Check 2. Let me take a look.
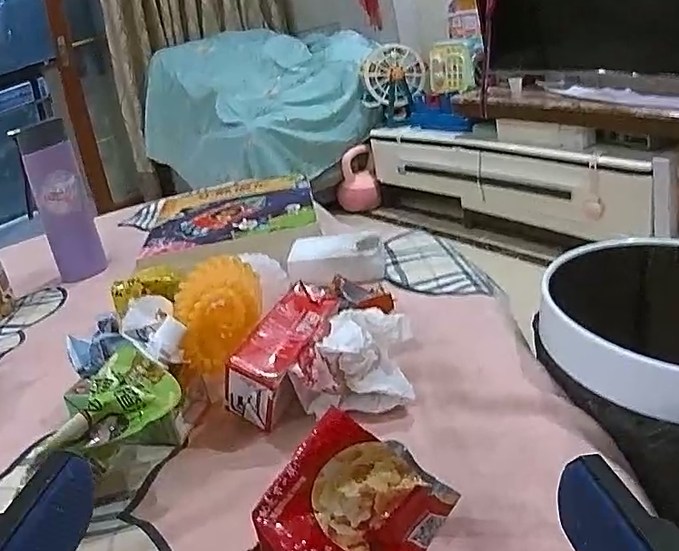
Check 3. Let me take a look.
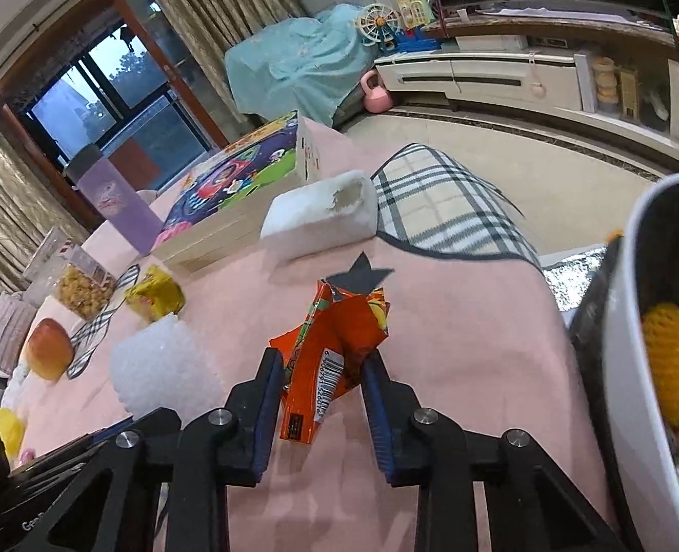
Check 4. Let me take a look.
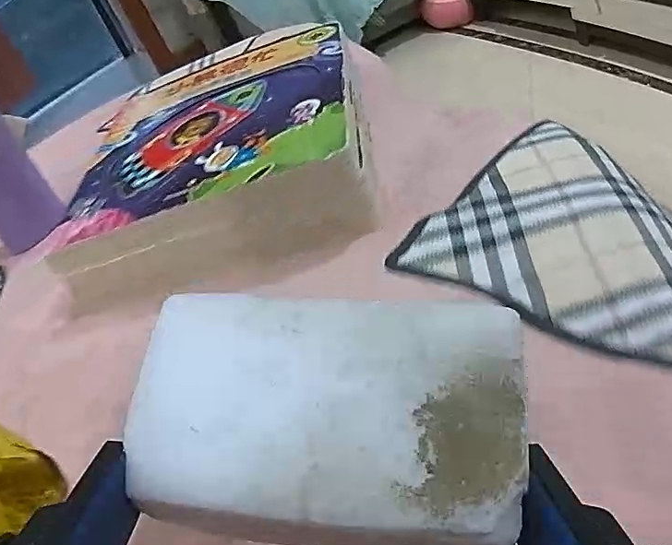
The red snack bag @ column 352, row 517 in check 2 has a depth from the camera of 21.2 cm.
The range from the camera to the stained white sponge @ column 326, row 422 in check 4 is 10.0 cm.
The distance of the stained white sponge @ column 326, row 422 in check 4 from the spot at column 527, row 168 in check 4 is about 20.5 cm.
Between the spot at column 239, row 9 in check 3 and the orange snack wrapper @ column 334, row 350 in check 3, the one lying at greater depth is the spot at column 239, row 9 in check 3.
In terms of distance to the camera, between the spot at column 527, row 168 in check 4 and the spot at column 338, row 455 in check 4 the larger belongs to the spot at column 527, row 168 in check 4.
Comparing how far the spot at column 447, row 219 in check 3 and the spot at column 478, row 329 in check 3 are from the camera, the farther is the spot at column 447, row 219 in check 3.
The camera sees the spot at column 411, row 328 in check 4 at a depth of 10.9 cm.
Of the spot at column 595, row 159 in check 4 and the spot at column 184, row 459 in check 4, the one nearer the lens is the spot at column 184, row 459 in check 4.
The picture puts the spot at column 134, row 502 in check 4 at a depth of 10.0 cm.
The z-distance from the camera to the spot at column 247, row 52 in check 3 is 173.9 cm.
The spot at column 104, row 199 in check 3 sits 34.8 cm from the camera.
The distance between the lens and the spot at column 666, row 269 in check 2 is 38.7 cm.
